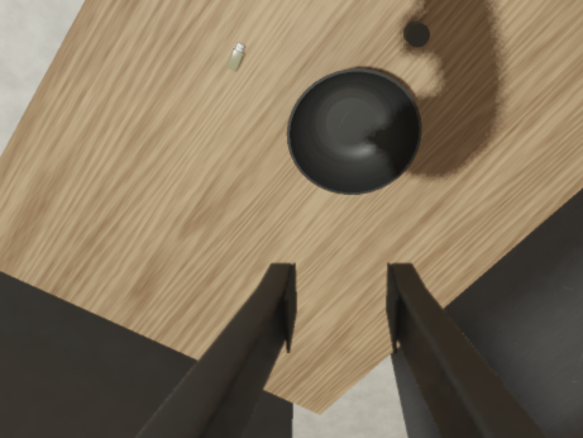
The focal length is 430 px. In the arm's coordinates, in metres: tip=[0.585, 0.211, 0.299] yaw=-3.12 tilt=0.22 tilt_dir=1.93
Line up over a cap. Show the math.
Cap: pixel (416, 34)
Spot straight below the gripper: (319, 83)
Gap right in the picture ≈ 0.097 m
Gap up in the picture ≈ 0.043 m
Picture right, in the arm's axes = (cos(yaw), sin(yaw)) = (cos(-3.12), sin(-3.12)) = (-1.000, -0.022)
Picture up, in the arm's axes = (-sin(yaw), cos(yaw)) = (0.022, -1.000)
Move = gap right × picture right + gap up × picture up = 0.097 × (-1.000, -0.022) + 0.043 × (0.022, -1.000) = (-0.096, -0.045) m
Goal = tip + move = (0.585, 0.211) + (-0.096, -0.045) = (0.489, 0.166) m
Distance to move = √((-0.096)² + (-0.045)²) = 0.106 m
Lined up before moving (within 0.02 m)? 0.106 ≥ 0.02, so no
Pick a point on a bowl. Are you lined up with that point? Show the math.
Bowl: pixel (354, 132)
Spot straight below the gripper: (319, 83)
Gap right in the picture ≈ 0.038 m
Gap up in the picture ≈ -0.064 m
Picture right, in the arm's axes = (cos(yaw), sin(yaw)) = (cos(-3.12), sin(-3.12)) = (-1.000, -0.022)
Picture up, in the arm's axes = (-sin(yaw), cos(yaw)) = (0.022, -1.000)
Move = gap right × picture right + gap up × picture up = 0.038 × (-1.000, -0.022) + (-0.064) × (0.022, -1.000) = (-0.039, 0.063) m
Goal = tip + move = (0.585, 0.211) + (-0.039, 0.063) = (0.546, 0.274) m
Distance to move = √((-0.039)² + 0.063²) = 0.074 m
Lined up (within 0.02 m)? 0.074 ≥ 0.02, so no
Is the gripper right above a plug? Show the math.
Plug: pixel (235, 57)
Spot straight below the gripper: (319, 83)
Gap right in the picture ≈ -0.084 m
Gap up in the picture ≈ 0.022 m
Picture right, in the arm's axes = (cos(yaw), sin(yaw)) = (cos(-3.12), sin(-3.12)) = (-1.000, -0.022)
Picture up, in the arm's axes = (-sin(yaw), cos(yaw)) = (0.022, -1.000)
Move = gap right × picture right + gap up × picture up = -0.084 × (-1.000, -0.022) + 0.022 × (0.022, -1.000) = (0.084, -0.020) m
Goal = tip + move = (0.585, 0.211) + (0.084, -0.020) = (0.669, 0.191) m
Distance to move = √(0.084² + (-0.020)²) = 0.086 m
Lined up (within 0.02 m)? 0.086 ≥ 0.02, so no
